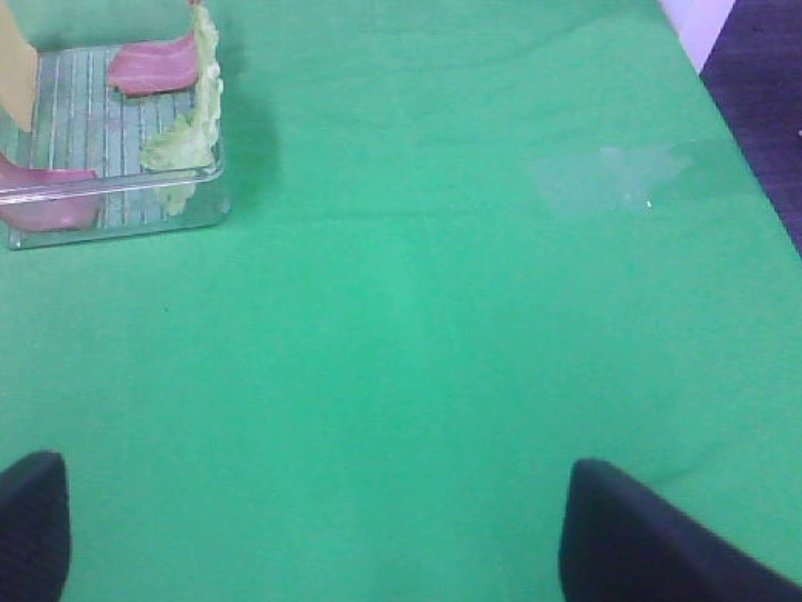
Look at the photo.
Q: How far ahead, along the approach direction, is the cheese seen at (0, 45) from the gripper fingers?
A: 388 millimetres
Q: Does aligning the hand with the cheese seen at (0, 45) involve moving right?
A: no
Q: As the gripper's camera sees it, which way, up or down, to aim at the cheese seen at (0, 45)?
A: up
